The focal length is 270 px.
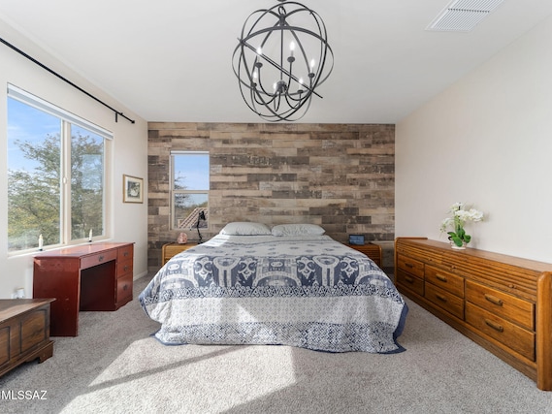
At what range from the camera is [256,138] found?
4453 mm

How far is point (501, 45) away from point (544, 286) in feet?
6.80

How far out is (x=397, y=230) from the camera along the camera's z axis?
4466 mm

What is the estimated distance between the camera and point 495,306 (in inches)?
81.2

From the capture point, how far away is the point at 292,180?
4.47 meters

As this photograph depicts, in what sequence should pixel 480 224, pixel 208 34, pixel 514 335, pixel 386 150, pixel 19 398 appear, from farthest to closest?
pixel 386 150
pixel 480 224
pixel 208 34
pixel 514 335
pixel 19 398

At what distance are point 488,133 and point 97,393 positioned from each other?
3.76 metres

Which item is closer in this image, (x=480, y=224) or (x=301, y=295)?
(x=301, y=295)

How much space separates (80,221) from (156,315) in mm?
1681

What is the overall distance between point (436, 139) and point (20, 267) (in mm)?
4607

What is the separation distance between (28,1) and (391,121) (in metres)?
4.49

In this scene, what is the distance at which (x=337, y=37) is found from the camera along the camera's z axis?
2277 mm

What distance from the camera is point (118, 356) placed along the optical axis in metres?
1.99

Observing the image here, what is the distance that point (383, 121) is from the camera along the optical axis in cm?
444

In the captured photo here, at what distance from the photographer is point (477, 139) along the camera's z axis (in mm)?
2726

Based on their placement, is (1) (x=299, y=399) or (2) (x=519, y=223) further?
(2) (x=519, y=223)

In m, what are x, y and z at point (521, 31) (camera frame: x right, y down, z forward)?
(2.00, -1.43, 2.20)

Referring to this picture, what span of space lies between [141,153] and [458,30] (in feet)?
13.8

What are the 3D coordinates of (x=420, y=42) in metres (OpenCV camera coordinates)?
(1.26, -1.44, 2.35)

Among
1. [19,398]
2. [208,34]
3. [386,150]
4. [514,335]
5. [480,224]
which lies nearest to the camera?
[19,398]

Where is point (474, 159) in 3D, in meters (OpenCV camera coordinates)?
(2.04, -0.49, 2.77)

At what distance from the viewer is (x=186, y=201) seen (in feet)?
14.7
